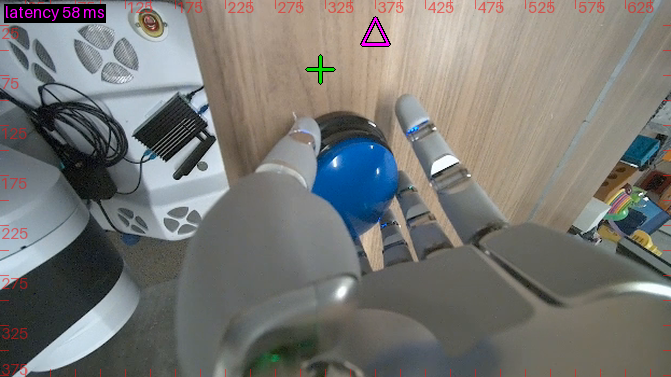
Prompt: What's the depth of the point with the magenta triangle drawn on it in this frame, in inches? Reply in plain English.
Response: Its depth is about 5.6 in.

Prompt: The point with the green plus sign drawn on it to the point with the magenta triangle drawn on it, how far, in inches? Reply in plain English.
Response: 1.5 in or so.

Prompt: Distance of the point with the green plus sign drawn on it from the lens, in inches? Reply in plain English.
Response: It's about 5.5 in away.

